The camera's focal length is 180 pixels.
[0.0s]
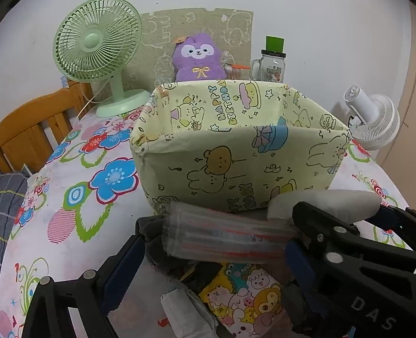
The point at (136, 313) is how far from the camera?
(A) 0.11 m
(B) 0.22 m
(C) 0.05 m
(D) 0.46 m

A

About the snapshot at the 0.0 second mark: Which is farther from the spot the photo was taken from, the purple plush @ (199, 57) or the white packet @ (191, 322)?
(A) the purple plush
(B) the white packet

A

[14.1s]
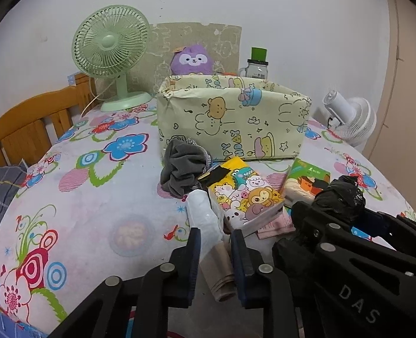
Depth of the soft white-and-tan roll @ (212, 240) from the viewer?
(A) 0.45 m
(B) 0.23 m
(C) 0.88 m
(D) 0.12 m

D

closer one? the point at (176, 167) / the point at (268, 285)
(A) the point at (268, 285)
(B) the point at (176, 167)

A

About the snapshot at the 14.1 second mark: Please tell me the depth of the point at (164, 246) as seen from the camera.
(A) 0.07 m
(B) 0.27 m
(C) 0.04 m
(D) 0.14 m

D

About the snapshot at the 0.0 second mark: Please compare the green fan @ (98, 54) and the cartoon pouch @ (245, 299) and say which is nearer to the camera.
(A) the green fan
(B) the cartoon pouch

B

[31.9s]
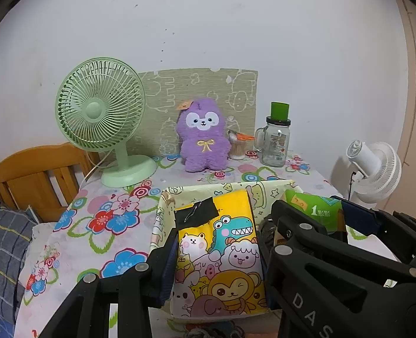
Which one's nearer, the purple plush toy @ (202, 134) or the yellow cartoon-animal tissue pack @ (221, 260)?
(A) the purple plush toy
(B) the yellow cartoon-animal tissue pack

B

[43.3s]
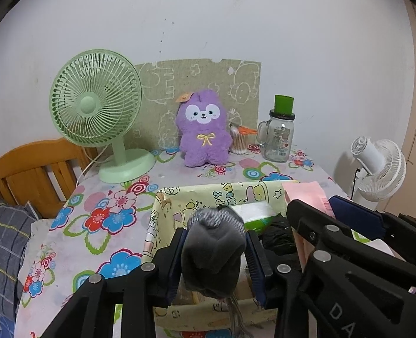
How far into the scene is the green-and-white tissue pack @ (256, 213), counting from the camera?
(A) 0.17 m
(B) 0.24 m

A

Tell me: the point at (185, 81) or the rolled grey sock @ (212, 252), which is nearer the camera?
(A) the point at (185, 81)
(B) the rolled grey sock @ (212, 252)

B

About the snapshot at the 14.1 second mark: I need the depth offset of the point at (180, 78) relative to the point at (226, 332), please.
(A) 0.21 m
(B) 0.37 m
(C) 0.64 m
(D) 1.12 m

A

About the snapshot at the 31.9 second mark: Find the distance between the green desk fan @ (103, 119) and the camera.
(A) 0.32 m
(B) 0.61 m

A

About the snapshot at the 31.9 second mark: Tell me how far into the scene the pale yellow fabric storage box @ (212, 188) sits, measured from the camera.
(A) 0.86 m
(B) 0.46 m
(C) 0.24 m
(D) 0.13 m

C

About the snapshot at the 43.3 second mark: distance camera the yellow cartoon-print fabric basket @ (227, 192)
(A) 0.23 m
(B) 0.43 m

A

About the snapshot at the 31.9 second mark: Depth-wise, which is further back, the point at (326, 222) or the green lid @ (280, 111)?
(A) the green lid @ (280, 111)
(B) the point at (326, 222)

A

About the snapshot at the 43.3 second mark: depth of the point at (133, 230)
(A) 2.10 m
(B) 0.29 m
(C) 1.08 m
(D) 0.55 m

B

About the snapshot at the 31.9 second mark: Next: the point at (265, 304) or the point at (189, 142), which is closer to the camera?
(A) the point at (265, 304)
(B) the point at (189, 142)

A

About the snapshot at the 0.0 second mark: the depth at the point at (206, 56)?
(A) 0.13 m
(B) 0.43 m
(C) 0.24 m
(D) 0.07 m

B

